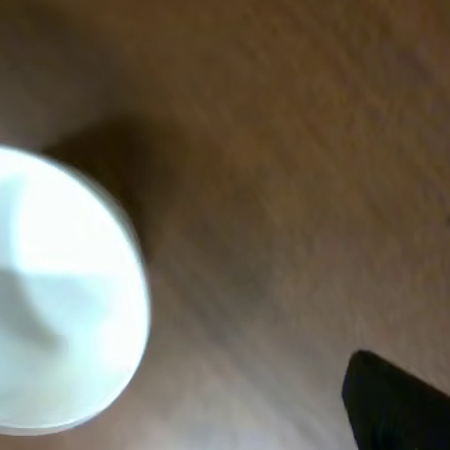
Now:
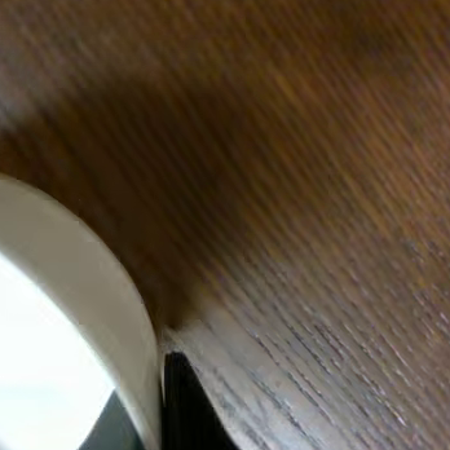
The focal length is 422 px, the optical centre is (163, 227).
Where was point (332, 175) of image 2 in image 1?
[254, 194]
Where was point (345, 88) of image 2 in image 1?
[258, 152]
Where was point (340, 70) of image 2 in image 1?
[256, 144]
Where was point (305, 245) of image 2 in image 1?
[242, 229]
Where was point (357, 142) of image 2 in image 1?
[265, 178]
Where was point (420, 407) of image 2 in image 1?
[304, 317]
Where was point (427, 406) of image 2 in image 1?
[307, 316]
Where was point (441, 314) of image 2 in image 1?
[311, 265]
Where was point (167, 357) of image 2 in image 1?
on the gripper
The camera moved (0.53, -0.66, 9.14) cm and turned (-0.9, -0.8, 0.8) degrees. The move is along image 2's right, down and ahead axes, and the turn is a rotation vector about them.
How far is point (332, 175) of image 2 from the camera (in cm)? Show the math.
Same point in image 1: (254, 194)
Lens distortion: small
Without the rotation = (254, 194) rotated by (0.9, 0.8, -0.8) degrees = (260, 186)
Disparity in x = 260 - 332 = -72 px
Pixels from centre = 260 - 163 = 97 px
Depth = (focal length × move right - pixels from centre × move ahead) / disparity = (422 × 0.53 - 97 × 9.14) / (-72) = (223.66 - 886.58) / (-72) = -662.92 / (-72) = 9.2 cm
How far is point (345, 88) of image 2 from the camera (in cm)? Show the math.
Same point in image 1: (258, 152)
Lens distortion: small
Without the rotation = (258, 152) rotated by (0.9, 0.8, -0.8) degrees = (263, 144)
Disparity in x = 263 - 345 = -82 px
Pixels from centre = 263 - 163 = 100 px
Depth = (focal length × move right - pixels from centre × move ahead) / disparity = (422 × 0.53 - 100 × 9.14) / (-82) = (223.66 - 914) / (-82) = -690.34 / (-82) = 8.4 cm
